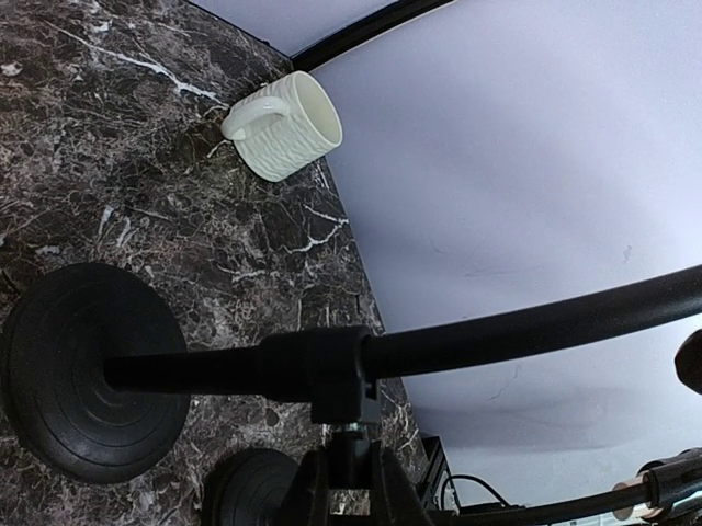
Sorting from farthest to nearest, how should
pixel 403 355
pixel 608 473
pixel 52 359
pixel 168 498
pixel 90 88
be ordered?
pixel 608 473, pixel 90 88, pixel 168 498, pixel 52 359, pixel 403 355

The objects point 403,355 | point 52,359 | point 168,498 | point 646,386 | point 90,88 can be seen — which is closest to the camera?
point 403,355

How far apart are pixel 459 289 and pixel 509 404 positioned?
0.218m

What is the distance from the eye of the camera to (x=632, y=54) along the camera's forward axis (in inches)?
16.00

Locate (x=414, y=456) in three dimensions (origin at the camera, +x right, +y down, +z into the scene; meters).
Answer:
(0.108, 0.286, 0.506)

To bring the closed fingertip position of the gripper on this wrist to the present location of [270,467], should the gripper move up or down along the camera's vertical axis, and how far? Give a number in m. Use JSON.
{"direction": "down", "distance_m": 0.093}

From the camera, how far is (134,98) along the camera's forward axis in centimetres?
25.6

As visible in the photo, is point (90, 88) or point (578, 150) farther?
point (578, 150)

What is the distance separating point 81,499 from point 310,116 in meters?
0.410

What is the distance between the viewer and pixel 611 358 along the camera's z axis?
0.482m

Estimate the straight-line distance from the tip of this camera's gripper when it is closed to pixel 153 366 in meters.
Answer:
0.076

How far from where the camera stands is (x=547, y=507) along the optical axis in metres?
0.157

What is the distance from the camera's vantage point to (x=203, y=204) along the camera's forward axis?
0.300m

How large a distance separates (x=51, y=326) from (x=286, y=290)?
0.252m

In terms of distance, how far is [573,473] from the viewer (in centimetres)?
52.1

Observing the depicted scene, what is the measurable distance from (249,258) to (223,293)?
0.053 m

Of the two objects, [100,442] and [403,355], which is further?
[100,442]

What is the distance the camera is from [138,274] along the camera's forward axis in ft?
0.740

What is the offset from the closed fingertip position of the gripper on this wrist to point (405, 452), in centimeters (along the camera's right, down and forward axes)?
(8.7, 21.1, 39.0)

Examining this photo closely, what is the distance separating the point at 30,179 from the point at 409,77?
563mm

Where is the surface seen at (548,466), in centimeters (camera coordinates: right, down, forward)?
(37.3, 36.3, 53.9)

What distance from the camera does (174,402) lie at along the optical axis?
0.551ft

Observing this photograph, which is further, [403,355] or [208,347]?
[208,347]

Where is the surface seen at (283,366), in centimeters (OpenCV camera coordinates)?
(-1.5, 2.7, 9.5)

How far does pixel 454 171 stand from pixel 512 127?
0.386 ft

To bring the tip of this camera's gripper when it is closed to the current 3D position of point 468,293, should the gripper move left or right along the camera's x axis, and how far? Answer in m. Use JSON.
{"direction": "right", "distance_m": 0.198}

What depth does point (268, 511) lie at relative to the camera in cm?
6.4
